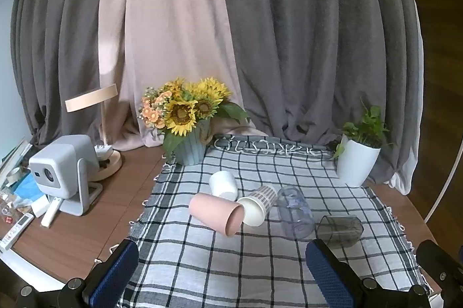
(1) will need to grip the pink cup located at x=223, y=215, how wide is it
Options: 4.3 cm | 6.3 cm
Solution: 6.3 cm
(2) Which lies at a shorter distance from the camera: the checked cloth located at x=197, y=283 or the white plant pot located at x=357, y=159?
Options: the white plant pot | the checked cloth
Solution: the checked cloth
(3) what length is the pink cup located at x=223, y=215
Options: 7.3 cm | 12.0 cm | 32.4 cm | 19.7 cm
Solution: 12.0 cm
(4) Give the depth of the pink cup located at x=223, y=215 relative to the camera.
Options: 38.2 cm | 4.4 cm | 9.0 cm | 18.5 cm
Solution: 38.2 cm
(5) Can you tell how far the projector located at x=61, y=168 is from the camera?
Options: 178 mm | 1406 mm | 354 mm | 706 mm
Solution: 354 mm
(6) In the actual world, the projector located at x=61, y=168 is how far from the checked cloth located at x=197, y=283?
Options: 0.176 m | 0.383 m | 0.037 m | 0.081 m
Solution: 0.383 m
